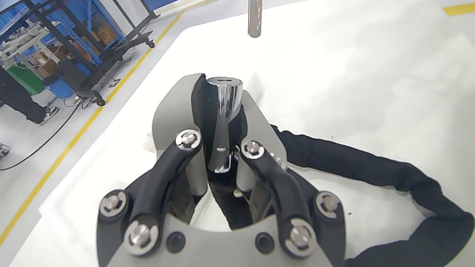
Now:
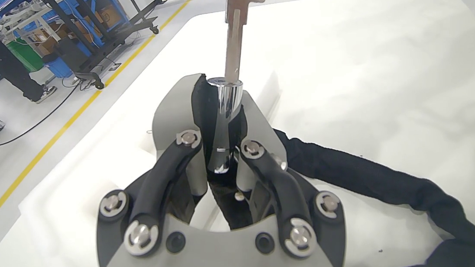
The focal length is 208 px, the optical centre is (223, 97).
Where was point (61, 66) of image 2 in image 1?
[62, 87]
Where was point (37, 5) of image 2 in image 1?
[35, 30]
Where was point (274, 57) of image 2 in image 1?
[258, 60]
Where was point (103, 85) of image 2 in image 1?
[104, 102]
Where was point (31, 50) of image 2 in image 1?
[31, 74]
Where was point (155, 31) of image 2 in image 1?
[151, 45]
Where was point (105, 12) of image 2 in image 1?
[101, 31]
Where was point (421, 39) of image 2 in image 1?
[386, 31]
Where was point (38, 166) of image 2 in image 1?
[46, 186]
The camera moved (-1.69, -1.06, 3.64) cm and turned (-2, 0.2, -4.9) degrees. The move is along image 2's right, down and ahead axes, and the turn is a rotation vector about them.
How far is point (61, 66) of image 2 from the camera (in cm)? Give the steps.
Same point in image 1: (62, 87)
Lens distortion: too large to triangulate
Estimated depth ≈ 244.5 cm
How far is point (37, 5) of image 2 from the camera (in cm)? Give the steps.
Same point in image 1: (35, 30)
Lens distortion: too large to triangulate
Estimated depth ≈ 192.4 cm
